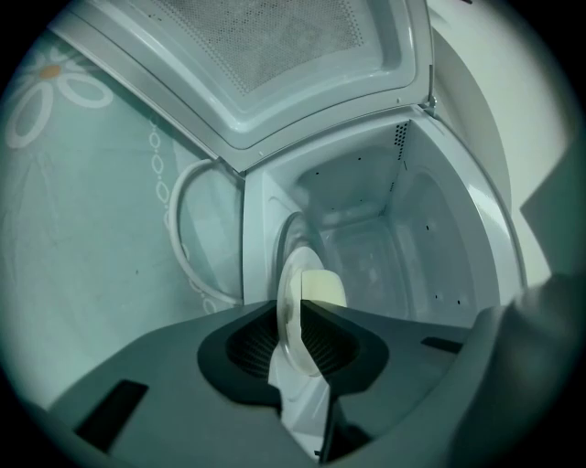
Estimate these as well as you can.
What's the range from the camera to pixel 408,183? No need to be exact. Somewhere near 153 mm.
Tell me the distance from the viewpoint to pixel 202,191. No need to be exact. 126 mm or so.
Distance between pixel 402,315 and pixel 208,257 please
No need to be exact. Roughly 362 mm in a straight line.
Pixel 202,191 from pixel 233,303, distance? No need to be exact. Best guess: 121 mm.
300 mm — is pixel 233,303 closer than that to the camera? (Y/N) Y
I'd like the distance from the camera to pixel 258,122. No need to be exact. About 107 mm.
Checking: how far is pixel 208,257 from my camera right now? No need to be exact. Depth: 119 mm.
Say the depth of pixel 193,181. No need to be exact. Looks like 118 mm.
